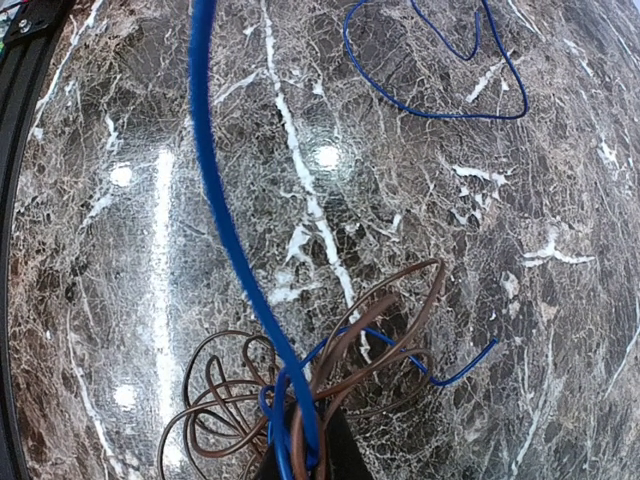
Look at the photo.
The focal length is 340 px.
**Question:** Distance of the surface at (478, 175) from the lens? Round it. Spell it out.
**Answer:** Nineteen centimetres

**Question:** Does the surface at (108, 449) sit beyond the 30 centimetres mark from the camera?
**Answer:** Nope

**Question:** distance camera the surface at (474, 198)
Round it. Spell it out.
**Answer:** Nineteen centimetres

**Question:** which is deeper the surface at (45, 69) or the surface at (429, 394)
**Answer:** The surface at (45, 69)

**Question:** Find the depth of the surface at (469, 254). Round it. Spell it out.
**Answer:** Eighteen centimetres

